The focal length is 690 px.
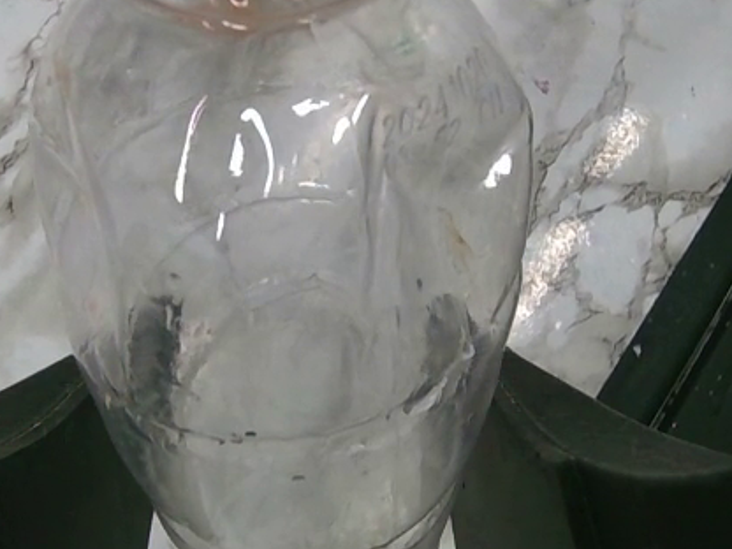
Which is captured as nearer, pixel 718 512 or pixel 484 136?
pixel 718 512

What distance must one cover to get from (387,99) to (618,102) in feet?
0.399

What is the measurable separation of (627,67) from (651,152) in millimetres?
47

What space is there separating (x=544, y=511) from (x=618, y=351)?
29.9 cm

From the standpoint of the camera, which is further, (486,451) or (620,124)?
(620,124)

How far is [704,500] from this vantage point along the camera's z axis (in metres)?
0.047

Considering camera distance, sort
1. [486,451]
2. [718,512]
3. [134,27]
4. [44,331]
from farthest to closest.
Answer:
[134,27], [44,331], [486,451], [718,512]

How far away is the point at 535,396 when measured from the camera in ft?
0.306

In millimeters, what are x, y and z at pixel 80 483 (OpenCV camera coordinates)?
(-37, 27, 90)

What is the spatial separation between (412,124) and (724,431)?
220 mm

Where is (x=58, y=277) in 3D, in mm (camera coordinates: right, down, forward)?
(-147, 1, 324)

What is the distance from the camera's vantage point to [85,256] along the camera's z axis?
12.91 inches

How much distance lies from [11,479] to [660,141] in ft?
1.190

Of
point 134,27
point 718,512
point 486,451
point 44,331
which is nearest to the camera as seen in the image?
point 718,512

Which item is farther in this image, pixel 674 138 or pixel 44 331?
pixel 674 138

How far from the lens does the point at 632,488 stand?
0.051m

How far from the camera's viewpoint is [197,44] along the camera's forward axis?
13.82 inches

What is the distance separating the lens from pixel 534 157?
356mm

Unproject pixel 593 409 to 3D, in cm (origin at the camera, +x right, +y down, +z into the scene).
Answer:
(2.9, 1.7, 9.1)

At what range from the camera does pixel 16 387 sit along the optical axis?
3.71 inches

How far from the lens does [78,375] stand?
100 millimetres

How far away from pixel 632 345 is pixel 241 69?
0.245m

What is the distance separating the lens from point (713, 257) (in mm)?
364
